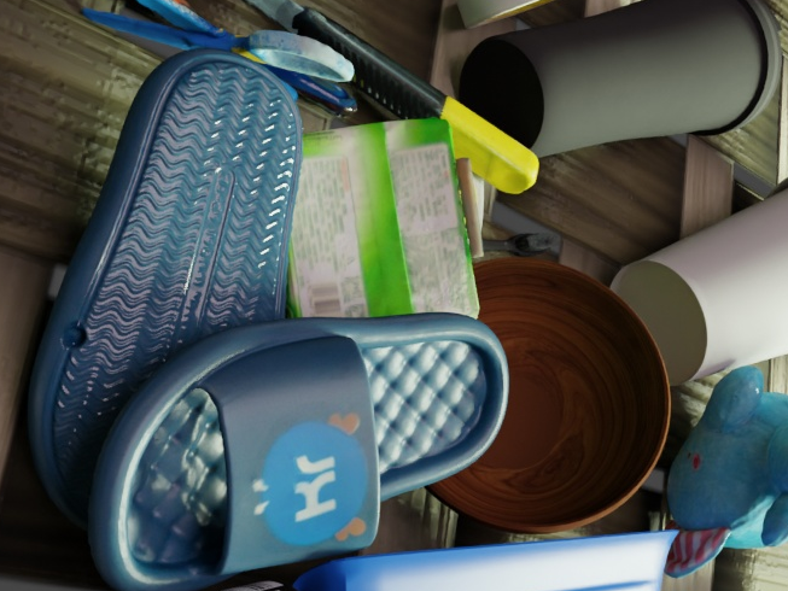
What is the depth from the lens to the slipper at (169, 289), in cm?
47.2
